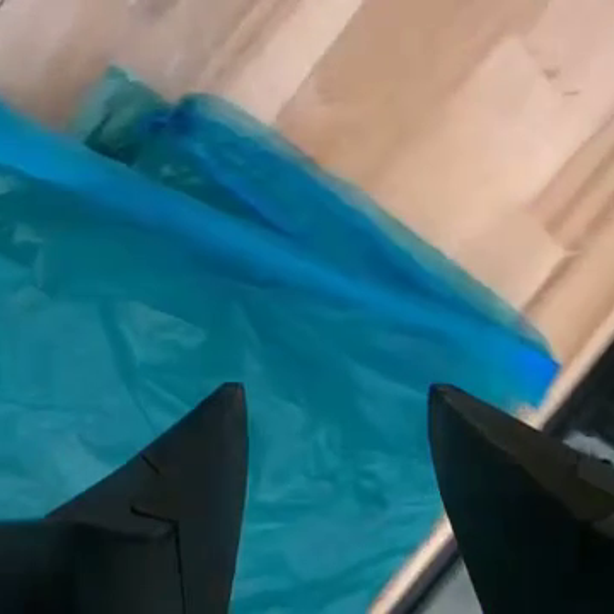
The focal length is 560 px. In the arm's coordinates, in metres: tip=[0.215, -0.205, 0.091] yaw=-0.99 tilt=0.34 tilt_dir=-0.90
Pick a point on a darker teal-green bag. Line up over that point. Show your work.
Darker teal-green bag: pixel (86, 341)
Where the gripper would land: (238, 293)
Offset right in the image ≈ -0.051 m
Offset up in the image ≈ -0.013 m
Image right, in the arm's axes = (cos(yaw), sin(yaw)) = (cos(-0.99), sin(-0.99)) = (0.549, -0.836)
Image up, in the arm's axes = (-sin(yaw), cos(yaw)) = (0.836, 0.549)
Move = offset right × image right + offset up × image up = -0.051 × (0.549, -0.836) + (-0.013) × (0.836, 0.549) = (-0.039, 0.035) m
New position = tip + move = (0.215, -0.205) + (-0.039, 0.035) = (0.176, -0.170) m
Length of the move = √((-0.039)² + 0.035²) = 0.052 m
Lined up already (within 0.02 m)? 0.052 ≥ 0.02, so no
